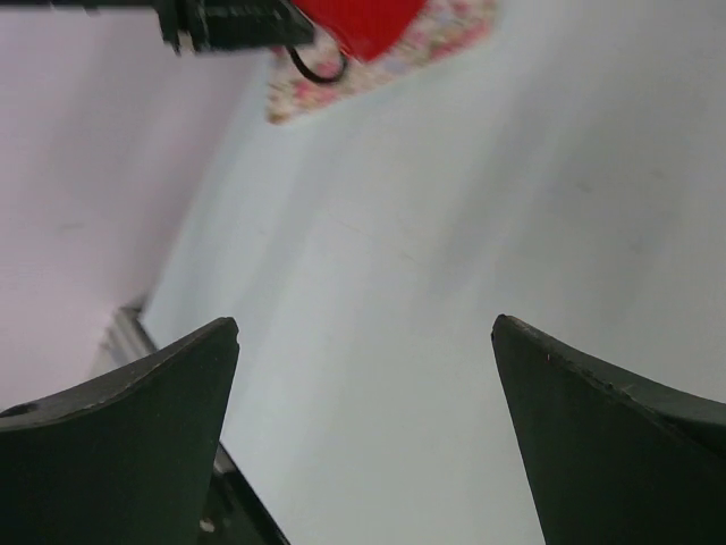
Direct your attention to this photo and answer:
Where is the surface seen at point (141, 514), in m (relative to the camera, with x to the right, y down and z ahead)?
(-0.045, 0.048, 0.088)

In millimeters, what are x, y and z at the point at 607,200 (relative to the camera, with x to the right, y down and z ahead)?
(176, -55, 324)

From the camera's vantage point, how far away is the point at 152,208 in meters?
0.690

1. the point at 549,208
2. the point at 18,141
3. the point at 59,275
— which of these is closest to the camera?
the point at 549,208

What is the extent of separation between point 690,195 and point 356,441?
33.2cm

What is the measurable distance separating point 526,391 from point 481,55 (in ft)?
1.236

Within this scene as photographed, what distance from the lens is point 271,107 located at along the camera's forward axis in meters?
0.563

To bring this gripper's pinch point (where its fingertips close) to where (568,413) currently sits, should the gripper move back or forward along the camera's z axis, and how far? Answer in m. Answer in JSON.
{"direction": "back", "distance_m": 0.055}

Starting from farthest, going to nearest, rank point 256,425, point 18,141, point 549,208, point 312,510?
point 18,141
point 256,425
point 312,510
point 549,208

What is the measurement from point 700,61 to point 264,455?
0.521m

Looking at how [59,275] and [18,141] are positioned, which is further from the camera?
[59,275]

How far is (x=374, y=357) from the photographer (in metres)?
0.421

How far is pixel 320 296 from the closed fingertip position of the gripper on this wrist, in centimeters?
32.9

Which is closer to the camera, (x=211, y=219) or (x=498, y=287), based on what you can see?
(x=498, y=287)

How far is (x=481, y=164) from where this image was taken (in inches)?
15.33

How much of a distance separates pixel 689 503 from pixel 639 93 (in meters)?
0.346

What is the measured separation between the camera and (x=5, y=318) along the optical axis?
62.4 centimetres

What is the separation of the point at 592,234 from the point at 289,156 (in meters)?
0.359

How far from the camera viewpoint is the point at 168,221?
2.358 ft

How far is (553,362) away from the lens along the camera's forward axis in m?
0.102

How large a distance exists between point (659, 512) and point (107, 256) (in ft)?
2.490

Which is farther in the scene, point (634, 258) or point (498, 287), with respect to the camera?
point (498, 287)

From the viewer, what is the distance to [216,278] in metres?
0.592

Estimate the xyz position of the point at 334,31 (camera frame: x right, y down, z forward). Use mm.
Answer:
(-22, -159, 288)

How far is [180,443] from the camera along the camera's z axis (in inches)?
4.15

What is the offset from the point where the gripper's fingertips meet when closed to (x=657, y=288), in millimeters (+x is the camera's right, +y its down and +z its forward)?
(196, -8, 147)

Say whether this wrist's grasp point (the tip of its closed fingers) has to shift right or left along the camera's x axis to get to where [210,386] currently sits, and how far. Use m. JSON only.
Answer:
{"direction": "left", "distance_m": 0.043}
